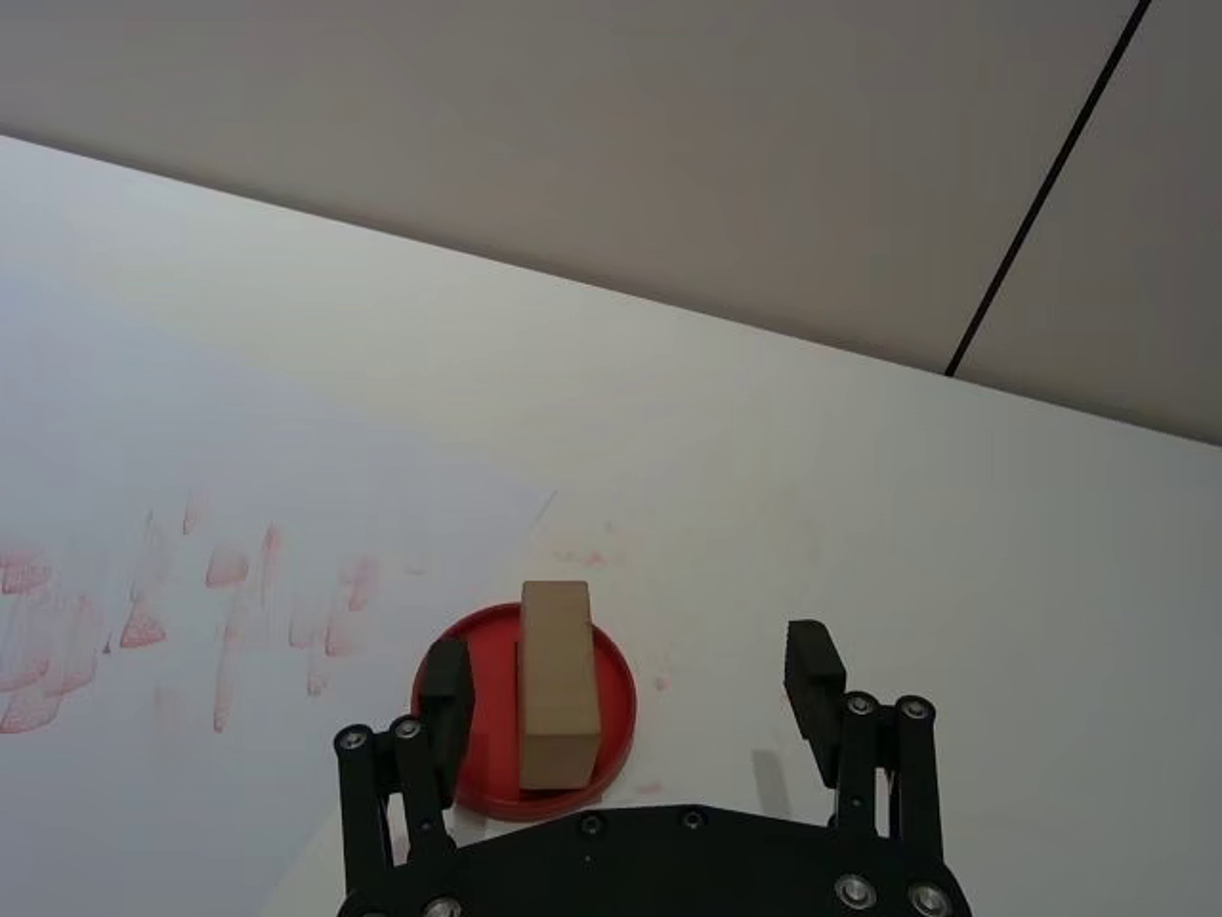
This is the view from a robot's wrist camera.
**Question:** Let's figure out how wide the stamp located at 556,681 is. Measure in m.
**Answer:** 0.02 meters

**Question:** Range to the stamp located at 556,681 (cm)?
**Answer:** 19 centimeters

